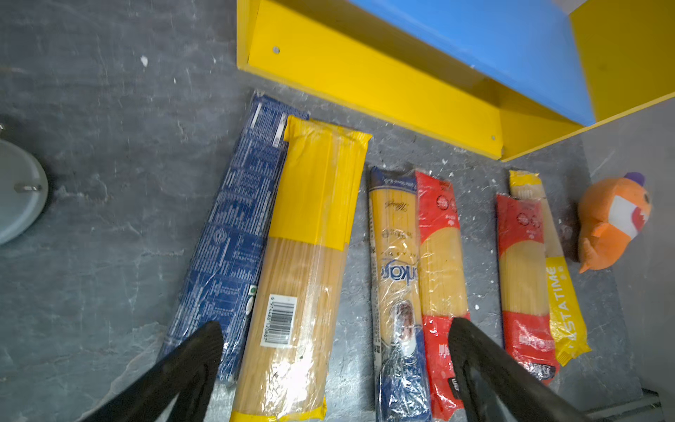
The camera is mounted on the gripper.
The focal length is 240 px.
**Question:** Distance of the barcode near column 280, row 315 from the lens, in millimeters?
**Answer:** 205 millimeters

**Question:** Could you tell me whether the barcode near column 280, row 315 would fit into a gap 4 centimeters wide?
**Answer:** yes

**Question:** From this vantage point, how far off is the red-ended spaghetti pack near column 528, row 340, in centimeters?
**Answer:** 35.9 centimeters

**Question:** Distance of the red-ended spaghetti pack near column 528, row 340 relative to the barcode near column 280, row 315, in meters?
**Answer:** 0.388 meters

